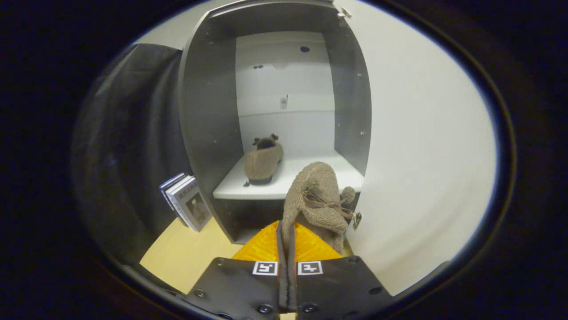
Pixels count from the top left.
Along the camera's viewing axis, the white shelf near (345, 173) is 35.7 centimeters out.
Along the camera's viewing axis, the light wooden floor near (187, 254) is 34.1 centimeters out.
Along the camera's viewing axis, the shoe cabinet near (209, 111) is 28.6 centimeters out.
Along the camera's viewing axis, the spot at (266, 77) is 42.5 centimeters out.
